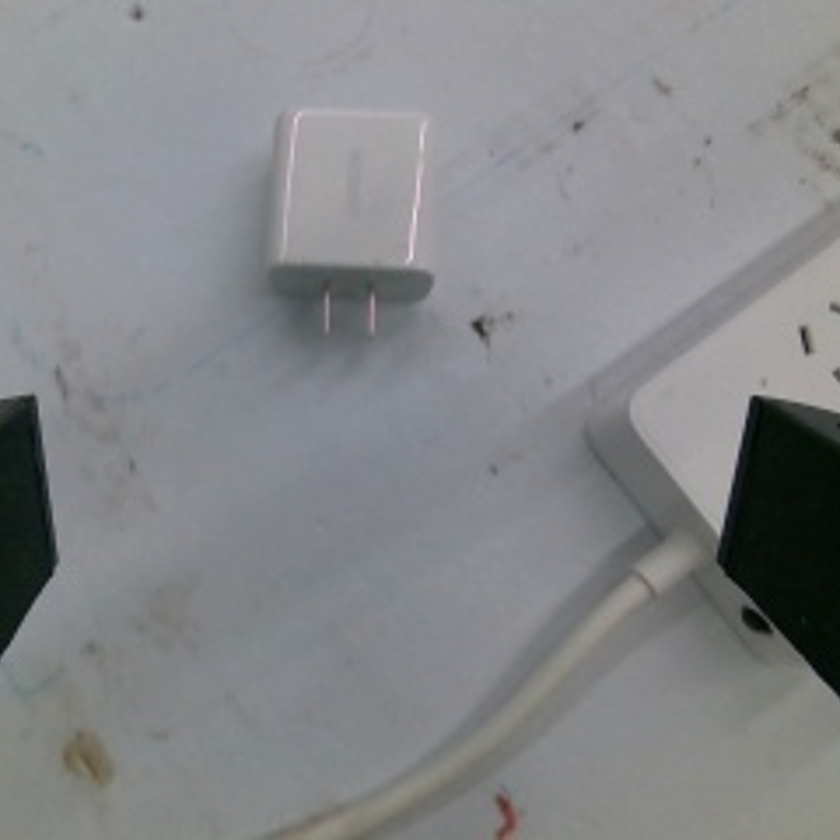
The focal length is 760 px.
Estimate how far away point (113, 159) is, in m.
0.242
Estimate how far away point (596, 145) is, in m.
0.242
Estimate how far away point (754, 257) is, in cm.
23.4
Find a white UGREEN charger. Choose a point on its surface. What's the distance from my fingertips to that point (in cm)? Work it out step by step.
Where the fingertips would meet: pixel (383, 470), depth ~ 11.4 cm
White UGREEN charger: pixel (351, 190), depth ~ 20.8 cm
Ahead = object depth - fingertip depth = 20.8 - 11.4 = 9.4 cm
Right of the fingertips ~ -0.1 cm
Down from the fingertips ~ -7.0 cm
Straight-line distance = sqrt(ahead**2 + right**2 + down**2) = sqrt(9.4**2 + (-0.1)**2 + (-7.0)**2) = 11.7 cm
